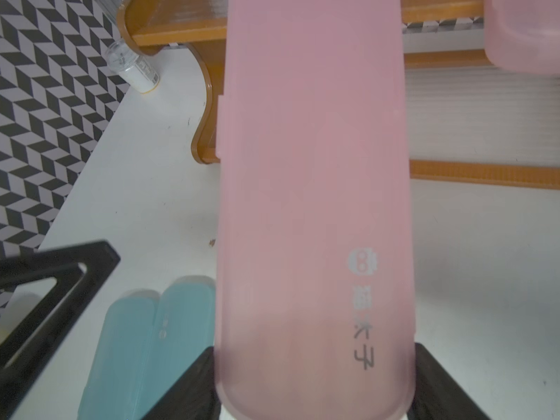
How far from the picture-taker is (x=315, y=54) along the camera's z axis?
0.097m

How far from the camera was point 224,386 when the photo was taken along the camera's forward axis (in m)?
0.076

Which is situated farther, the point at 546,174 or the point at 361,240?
the point at 546,174

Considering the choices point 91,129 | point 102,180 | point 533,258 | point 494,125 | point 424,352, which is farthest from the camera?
point 91,129

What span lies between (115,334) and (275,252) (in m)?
0.341

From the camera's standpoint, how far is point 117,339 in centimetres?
30.9

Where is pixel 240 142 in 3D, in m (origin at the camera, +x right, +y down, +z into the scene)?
(-0.015, -0.024, 0.093)

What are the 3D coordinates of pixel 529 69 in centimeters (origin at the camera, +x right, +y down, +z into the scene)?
(14.0, -7.4, 12.6)

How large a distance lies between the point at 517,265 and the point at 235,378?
0.295m

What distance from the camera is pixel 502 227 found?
0.239 metres

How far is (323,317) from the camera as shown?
7.6 centimetres

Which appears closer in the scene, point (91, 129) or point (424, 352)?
point (424, 352)

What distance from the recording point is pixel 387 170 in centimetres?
8.6

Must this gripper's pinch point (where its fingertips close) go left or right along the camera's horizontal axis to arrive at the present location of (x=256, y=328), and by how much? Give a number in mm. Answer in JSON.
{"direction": "left", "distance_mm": 18}

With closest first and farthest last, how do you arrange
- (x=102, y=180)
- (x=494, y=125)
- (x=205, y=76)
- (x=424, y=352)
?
(x=424, y=352), (x=494, y=125), (x=205, y=76), (x=102, y=180)

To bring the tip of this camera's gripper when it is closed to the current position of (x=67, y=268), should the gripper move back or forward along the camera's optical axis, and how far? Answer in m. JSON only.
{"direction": "forward", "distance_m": 0.040}

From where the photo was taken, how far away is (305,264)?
0.264 feet

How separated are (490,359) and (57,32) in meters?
0.790

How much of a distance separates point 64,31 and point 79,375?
1.824ft

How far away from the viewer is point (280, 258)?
0.082m

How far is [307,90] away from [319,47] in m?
0.019

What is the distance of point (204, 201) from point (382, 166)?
1.004ft

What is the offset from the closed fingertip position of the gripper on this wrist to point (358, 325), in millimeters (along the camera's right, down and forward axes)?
(16, -19, -18)

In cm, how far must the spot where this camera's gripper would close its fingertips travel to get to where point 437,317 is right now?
20.5

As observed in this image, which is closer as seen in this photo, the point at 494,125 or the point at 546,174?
the point at 546,174

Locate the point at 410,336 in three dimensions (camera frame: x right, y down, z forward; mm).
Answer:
(42, 38, 73)

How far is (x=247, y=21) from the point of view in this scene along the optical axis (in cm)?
10.2
